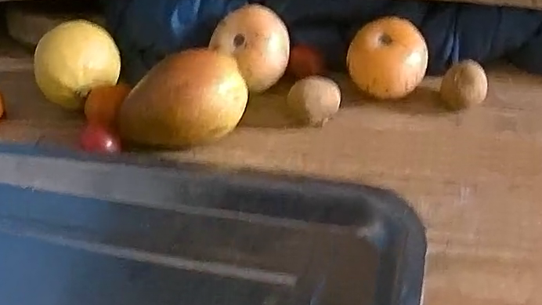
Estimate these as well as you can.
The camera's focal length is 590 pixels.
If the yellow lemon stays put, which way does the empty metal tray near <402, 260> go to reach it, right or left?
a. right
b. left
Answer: b. left
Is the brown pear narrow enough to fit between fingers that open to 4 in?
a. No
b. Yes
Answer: b. Yes
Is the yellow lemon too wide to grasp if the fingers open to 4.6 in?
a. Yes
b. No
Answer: b. No
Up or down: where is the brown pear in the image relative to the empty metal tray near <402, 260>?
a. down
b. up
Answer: b. up
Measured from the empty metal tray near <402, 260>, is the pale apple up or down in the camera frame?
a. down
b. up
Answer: b. up
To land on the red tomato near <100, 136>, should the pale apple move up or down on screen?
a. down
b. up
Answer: a. down
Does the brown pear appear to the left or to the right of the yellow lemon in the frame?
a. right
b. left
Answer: a. right
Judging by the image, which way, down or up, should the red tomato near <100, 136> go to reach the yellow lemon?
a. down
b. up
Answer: b. up
